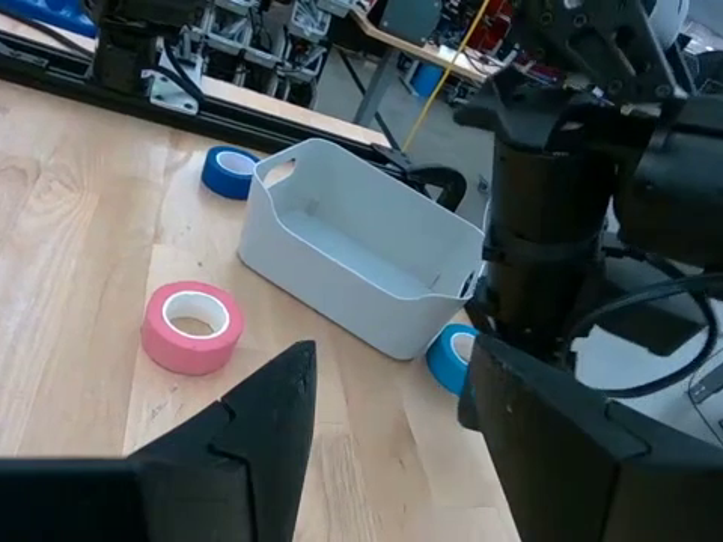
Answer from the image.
Query: If you scatter-plot the objects' pixel coordinates on matplotlib's default y-up axes without inverting them, which of the blue tape roll at (231,163) or the pink tape roll at (190,354) is plotted lower?
Result: The blue tape roll.
Query: Reading the picture upward from its lower edge, which comes last, the pink tape roll at (190,354) or the blue tape roll at (231,163)?
Result: The blue tape roll.
Query: Suppose a robot must pull the pink tape roll at (190,354), not push it, so it lines up with the image centre. Which side of the pink tape roll at (190,354) should the gripper hold, right or left?
Result: Right.
Query: If each half of the frame held a separate inventory, which half's inventory, left or right, would be missing the blue tape roll at (231,163)?
Result: Right.
Query: Suppose someone stood far beyond both objects, looking straight back toward the camera. Which would be nearer to them, the blue tape roll at (231,163) or the pink tape roll at (190,354)?
Result: The blue tape roll.
